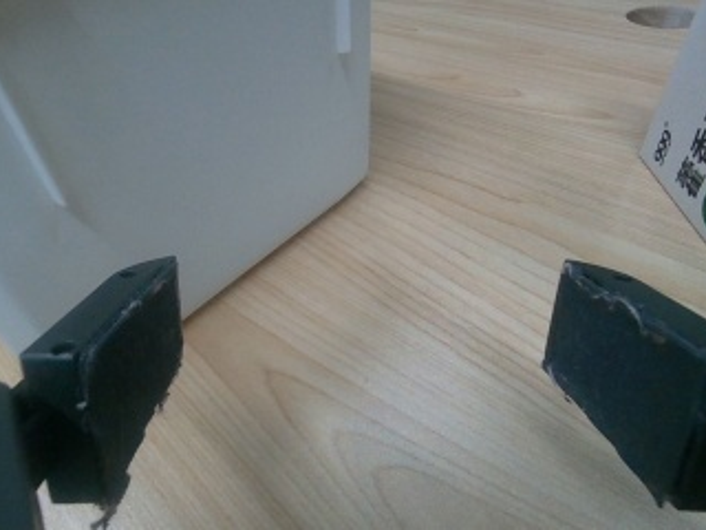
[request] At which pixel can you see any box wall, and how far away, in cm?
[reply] (179, 131), 12.7 cm
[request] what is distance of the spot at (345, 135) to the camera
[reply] 18.9 cm
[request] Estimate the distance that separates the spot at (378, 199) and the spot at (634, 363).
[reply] 14.9 cm
